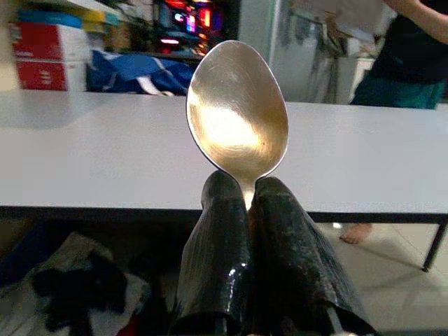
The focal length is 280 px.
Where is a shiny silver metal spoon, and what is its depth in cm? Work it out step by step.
Location: (237, 115)
Endpoints: (198, 63), (279, 163)
Size in the image = √((279 - 198)² + (163 - 63)²) = 129 px
Physical size ≈ 5.2 cm
Depth = focal length × physical size / size in the image = 280 × 5.2 / 129 = 11.3 cm
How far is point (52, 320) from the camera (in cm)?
61.8
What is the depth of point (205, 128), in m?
0.111
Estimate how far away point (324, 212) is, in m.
0.279
